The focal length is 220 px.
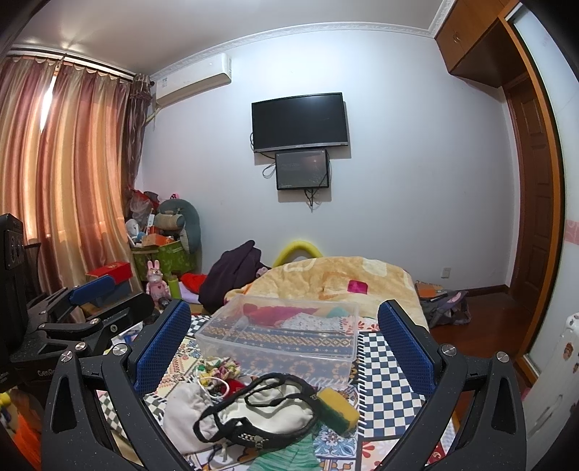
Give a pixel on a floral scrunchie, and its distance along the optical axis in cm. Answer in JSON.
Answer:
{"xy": [217, 366], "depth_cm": 29.6}

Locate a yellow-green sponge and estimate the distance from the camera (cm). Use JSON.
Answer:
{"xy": [336, 404], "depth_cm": 22.2}

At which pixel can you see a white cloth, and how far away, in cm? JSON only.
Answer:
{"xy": [186, 404], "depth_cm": 20.7}

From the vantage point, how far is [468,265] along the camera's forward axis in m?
1.473

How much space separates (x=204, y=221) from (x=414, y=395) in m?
1.989

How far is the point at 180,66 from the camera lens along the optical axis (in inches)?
64.55

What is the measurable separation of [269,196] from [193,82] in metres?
1.332

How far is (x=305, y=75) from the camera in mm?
1483

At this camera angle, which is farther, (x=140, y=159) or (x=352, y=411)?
(x=140, y=159)

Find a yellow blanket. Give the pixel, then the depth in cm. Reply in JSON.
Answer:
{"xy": [343, 279], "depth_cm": 90.7}

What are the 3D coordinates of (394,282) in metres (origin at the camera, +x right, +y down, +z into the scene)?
(0.475, 0.178, 0.862)

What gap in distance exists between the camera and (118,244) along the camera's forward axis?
1549 millimetres

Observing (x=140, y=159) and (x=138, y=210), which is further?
(x=140, y=159)

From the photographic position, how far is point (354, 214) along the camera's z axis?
1.644 meters

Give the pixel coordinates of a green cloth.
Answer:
(286, 455)

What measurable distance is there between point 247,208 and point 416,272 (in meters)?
1.517

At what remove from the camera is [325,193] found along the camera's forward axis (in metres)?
1.663

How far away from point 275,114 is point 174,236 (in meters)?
1.345

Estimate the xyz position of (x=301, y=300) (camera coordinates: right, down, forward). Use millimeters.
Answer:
(37, 119, 437)

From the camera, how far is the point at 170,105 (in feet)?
5.911

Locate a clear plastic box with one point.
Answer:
(282,332)

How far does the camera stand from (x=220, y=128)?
1742 millimetres

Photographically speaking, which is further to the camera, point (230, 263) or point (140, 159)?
point (140, 159)
